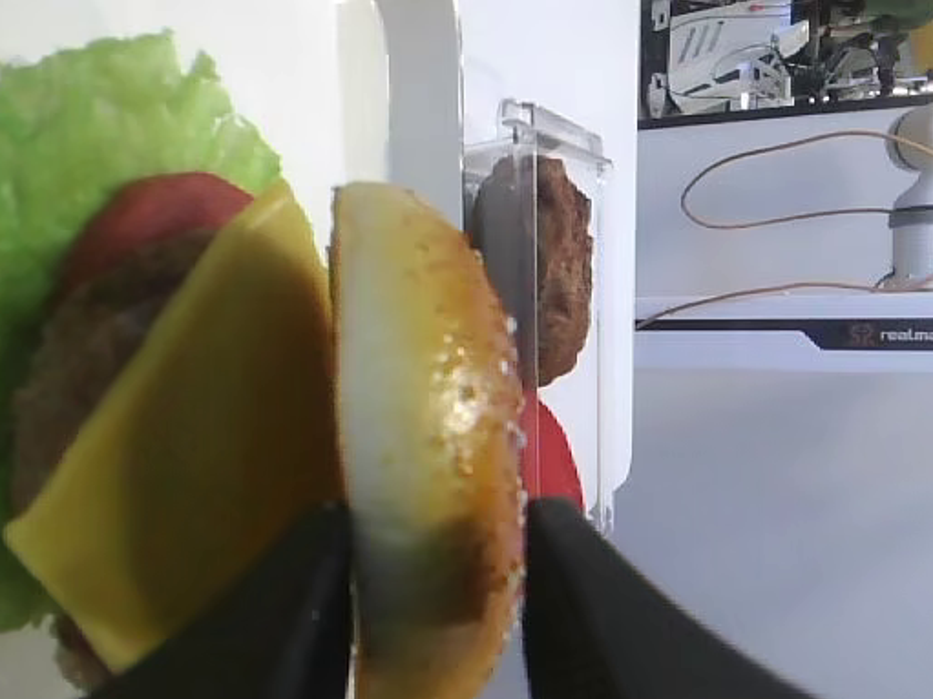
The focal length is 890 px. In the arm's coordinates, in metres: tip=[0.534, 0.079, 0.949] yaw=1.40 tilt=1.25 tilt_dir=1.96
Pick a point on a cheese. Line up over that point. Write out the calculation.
Cheese: pixel (194, 437)
Going straight down, the gripper lands at: (43, 591)
Gap right in the picture ≈ -0.005 m (measured parallel to the ground, though from here the point appears right of the landing spot)
Gap up in the picture ≈ 0.023 m
Picture right, in the arm's axes = (cos(yaw), sin(yaw)) = (cos(1.40), sin(1.40)) = (0.170, 0.985)
Picture up, in the arm's axes = (-sin(yaw), cos(yaw)) = (-0.985, 0.170)
Move = gap right × picture right + gap up × picture up = -0.005 × (0.170, 0.985) + 0.023 × (-0.985, 0.170) = (-0.024, -0.001) m
New position = tip + move = (0.534, 0.079) + (-0.024, -0.001) = (0.510, 0.078) m
Distance to move = √((-0.024)² + (-0.001)²) = 0.024 m
Lined up already (within 0.02 m)? 0.024 ≥ 0.02, so no
